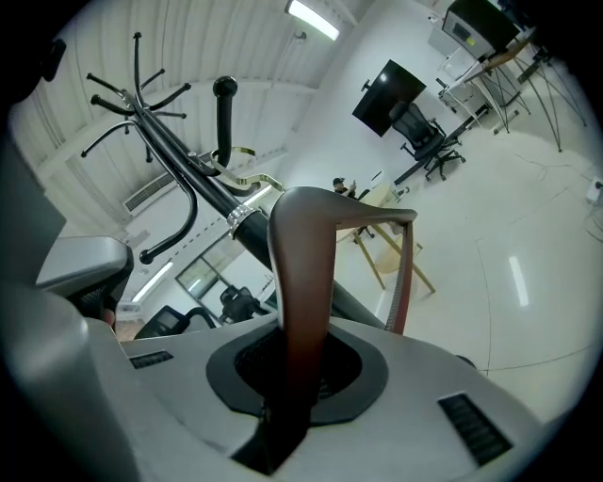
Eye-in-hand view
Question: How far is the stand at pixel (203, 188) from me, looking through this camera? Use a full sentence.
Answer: The stand at pixel (203, 188) is at a depth of 0.18 meters.

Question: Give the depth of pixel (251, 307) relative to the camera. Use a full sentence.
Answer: Along the camera's viewing axis, pixel (251, 307) is 2.15 meters out.

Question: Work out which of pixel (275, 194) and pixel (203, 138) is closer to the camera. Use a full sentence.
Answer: Comparing pixel (275, 194) and pixel (203, 138), the smaller distance from the camera belongs to pixel (203, 138).

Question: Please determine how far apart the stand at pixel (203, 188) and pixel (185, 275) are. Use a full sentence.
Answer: The distance from the stand at pixel (203, 188) to pixel (185, 275) is 5.34 meters.

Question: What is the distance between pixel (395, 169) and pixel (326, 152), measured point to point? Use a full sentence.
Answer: Measured point to point, pixel (395, 169) and pixel (326, 152) are 2.02 meters apart.

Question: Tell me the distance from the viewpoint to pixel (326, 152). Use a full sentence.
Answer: The camera is separated from pixel (326, 152) by 3.88 meters.

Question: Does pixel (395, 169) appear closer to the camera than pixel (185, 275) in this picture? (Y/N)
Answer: Y.

